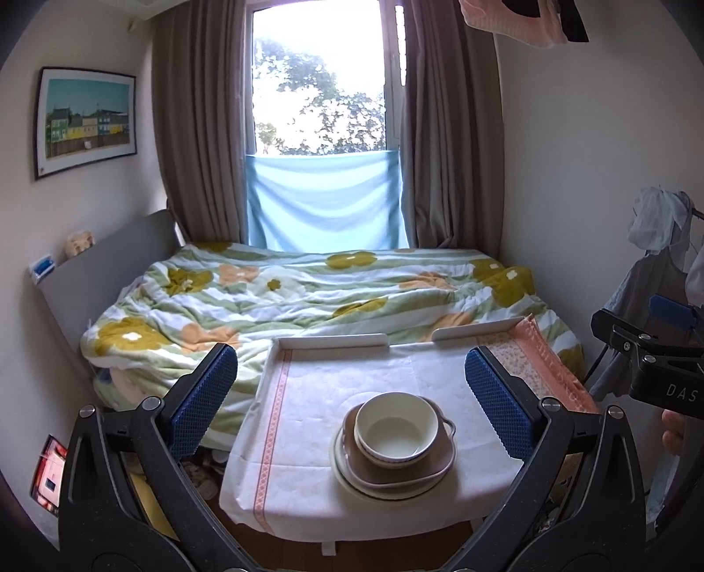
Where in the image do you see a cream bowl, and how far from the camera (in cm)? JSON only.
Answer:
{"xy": [394, 428], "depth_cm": 34.3}

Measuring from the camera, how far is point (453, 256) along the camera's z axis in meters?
1.452

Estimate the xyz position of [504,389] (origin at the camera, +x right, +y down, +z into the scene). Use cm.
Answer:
(5.7, 4.4, 8.3)

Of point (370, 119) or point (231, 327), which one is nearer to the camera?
point (231, 327)

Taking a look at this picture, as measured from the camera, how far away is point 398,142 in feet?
4.890

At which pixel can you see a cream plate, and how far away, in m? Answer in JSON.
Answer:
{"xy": [345, 475], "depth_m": 0.284}

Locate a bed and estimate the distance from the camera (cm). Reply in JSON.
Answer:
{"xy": [308, 291], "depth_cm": 120.7}

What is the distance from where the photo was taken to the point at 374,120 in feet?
4.871

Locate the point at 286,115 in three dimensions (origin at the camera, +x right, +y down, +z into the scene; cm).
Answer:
(-40.3, -95.6, 144.6)

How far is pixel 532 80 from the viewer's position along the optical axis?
81.3cm

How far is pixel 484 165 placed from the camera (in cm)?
130.5

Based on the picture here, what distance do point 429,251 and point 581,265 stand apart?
88.3cm

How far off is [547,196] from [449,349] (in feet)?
3.117

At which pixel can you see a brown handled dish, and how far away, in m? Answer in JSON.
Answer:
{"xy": [433, 464], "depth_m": 0.271}

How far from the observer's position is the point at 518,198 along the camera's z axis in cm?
124.3

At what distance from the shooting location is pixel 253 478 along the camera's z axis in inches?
12.49

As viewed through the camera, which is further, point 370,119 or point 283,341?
point 370,119

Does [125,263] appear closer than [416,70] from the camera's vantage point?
Yes

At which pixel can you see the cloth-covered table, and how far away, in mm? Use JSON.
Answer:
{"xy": [308, 396], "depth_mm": 489}

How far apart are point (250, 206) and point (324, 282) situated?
0.764 m

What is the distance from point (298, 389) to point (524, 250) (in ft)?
4.351

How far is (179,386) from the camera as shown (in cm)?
8.0
